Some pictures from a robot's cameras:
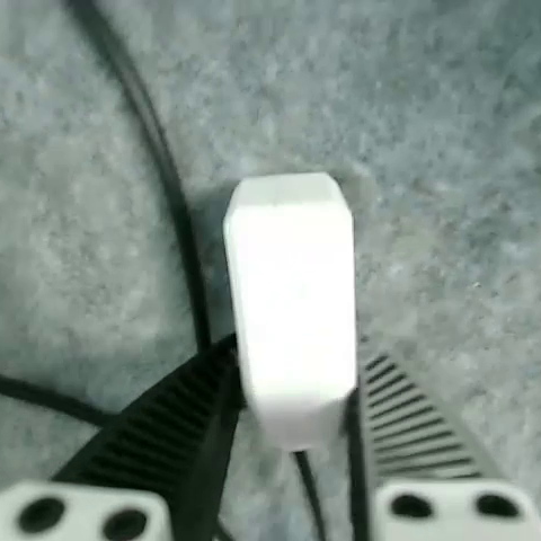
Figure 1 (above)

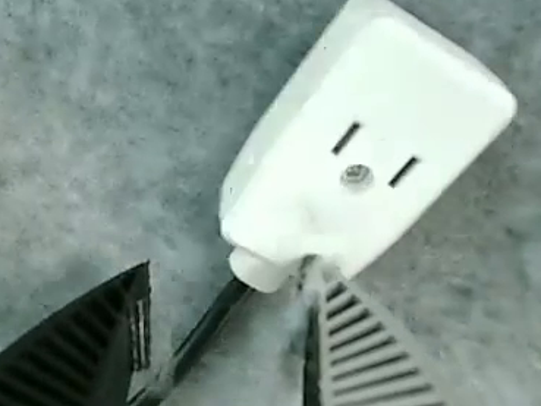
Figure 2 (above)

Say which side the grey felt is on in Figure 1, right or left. Right
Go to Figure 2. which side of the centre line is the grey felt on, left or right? Left
